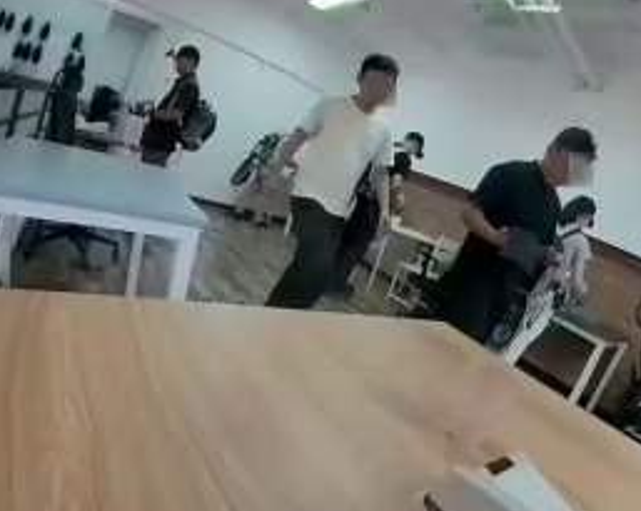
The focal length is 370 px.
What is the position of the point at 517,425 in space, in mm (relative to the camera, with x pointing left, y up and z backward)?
(-290, -265, -490)

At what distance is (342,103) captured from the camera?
210.3cm

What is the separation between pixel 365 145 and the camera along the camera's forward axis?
6.999 ft

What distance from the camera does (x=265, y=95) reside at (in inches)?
223.24

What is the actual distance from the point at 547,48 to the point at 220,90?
407.6 cm

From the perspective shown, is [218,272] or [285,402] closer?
[285,402]

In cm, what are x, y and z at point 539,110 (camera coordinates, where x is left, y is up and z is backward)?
(-199.7, 156.1, -330.3)

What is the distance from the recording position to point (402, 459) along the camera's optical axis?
0.370 meters

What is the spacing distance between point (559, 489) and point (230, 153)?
19.217 feet

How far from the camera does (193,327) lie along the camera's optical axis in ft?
1.871

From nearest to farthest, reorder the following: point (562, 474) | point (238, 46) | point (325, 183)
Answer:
1. point (562, 474)
2. point (325, 183)
3. point (238, 46)

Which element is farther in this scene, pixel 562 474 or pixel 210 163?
pixel 210 163

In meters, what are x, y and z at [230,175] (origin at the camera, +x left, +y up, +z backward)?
(1.269, 1.106, -5.799)

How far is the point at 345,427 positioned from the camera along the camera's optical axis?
0.413 m

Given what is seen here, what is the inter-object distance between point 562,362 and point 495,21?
3527 millimetres

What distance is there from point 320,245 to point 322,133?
0.597 metres

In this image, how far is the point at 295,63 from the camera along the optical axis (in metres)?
5.670

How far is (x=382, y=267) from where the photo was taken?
15.144 ft

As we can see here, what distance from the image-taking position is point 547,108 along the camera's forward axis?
323.7 cm

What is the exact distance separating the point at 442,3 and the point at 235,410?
4587 mm

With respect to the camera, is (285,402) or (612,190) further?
(612,190)

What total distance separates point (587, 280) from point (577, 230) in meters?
1.075

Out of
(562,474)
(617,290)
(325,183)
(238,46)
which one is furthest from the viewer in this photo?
(238,46)
